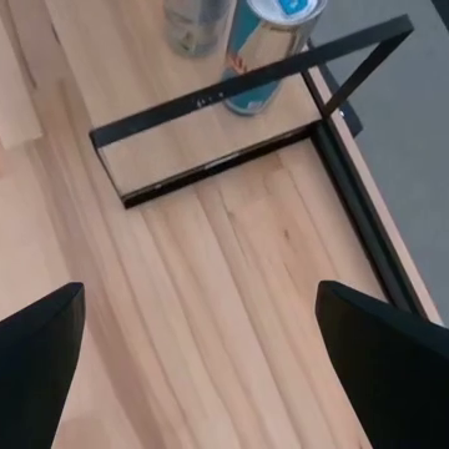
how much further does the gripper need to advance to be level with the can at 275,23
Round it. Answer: 17 cm
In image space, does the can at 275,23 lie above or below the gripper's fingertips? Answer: above
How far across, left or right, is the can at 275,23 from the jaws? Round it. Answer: right 5 cm
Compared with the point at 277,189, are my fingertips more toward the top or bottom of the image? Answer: bottom
